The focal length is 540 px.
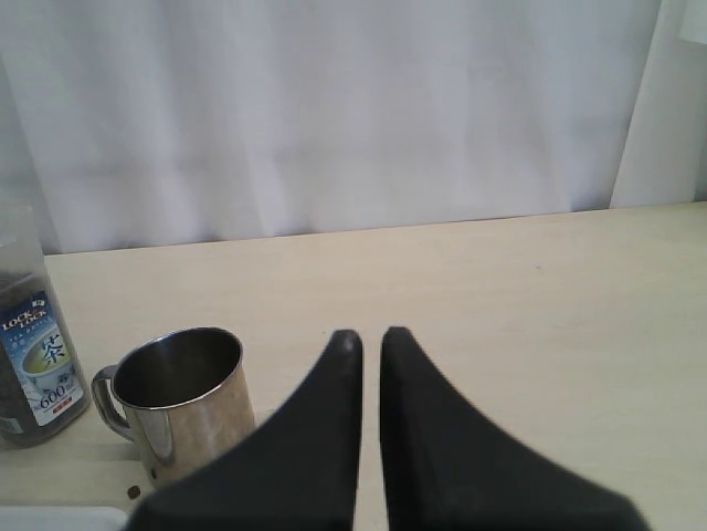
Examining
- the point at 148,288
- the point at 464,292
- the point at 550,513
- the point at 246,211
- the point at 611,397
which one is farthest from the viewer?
the point at 246,211

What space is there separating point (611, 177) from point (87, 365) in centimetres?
63.2

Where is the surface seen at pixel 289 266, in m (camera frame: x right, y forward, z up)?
(-0.074, 0.643, -0.027)

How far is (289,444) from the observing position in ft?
0.229

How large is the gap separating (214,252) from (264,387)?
288 millimetres

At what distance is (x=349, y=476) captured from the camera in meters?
0.063

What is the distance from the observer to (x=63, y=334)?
41.3cm

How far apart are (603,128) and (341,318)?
40.3 cm

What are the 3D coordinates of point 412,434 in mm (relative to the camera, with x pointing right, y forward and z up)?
(8, 73, -26)

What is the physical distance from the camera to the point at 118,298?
0.610 m

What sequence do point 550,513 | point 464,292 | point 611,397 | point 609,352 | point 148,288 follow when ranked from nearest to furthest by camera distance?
1. point 550,513
2. point 611,397
3. point 609,352
4. point 464,292
5. point 148,288

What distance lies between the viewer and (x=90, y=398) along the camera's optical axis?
44.8cm

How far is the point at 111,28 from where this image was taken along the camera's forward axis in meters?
0.609

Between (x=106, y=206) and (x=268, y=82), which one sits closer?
(x=268, y=82)

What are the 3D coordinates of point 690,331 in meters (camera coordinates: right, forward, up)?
(0.288, 0.468, -0.075)

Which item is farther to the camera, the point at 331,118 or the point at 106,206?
the point at 106,206

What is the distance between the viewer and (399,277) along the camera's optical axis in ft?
1.949

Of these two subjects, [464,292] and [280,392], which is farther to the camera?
[464,292]

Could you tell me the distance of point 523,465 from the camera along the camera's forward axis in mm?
64

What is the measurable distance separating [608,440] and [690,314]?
0.190 meters

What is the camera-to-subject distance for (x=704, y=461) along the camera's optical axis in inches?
13.66

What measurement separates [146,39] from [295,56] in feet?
0.547

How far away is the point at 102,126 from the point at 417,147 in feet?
1.250
